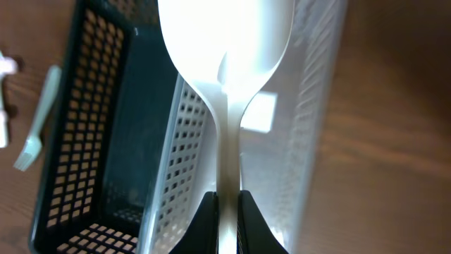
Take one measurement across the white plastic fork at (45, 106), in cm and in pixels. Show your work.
Actual size ≈ 16.9 cm
Edges: (22, 170), (59, 68)
Size in pixels = √((59 − 22)² + (170 − 68)²) = 109 px
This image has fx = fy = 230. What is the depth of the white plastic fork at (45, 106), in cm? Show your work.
Depth = focal length × actual size / size in pixels = 230 × 16.9 / 109 = 35.7 cm
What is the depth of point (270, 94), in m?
0.279
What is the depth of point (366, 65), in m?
0.264
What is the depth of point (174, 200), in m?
0.243
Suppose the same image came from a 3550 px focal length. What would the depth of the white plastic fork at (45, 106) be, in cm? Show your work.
Depth = focal length × actual size / size in pixels = 3550 × 16.9 / 109 = 550.4 cm
